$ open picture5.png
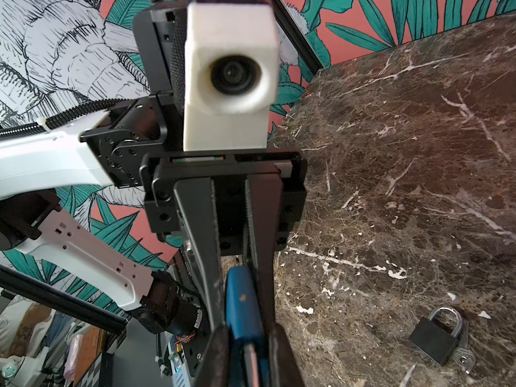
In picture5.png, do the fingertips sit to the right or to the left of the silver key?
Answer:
Left
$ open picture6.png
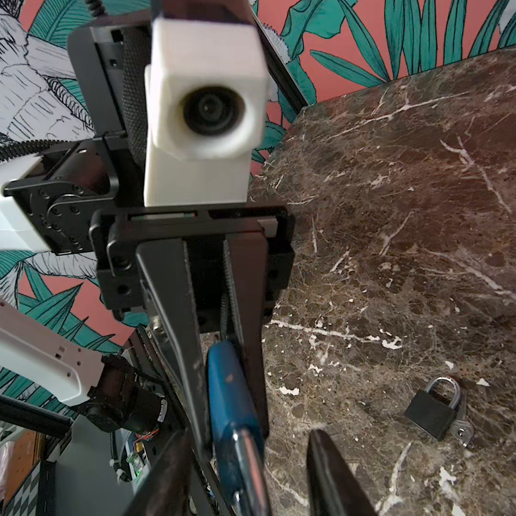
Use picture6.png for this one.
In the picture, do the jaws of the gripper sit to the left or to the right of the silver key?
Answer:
Left
